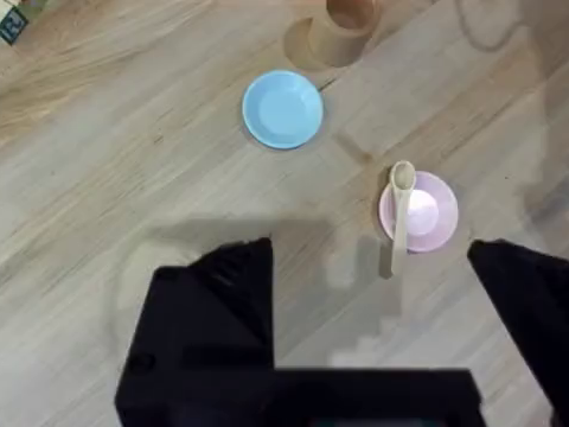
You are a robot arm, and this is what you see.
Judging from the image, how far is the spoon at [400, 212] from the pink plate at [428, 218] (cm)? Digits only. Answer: 3
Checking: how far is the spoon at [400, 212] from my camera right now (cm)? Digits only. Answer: 42
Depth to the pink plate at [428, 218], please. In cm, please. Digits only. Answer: 43
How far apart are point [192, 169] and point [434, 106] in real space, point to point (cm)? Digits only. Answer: 26
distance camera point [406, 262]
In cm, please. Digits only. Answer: 43
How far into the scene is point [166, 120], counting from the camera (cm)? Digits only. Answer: 42
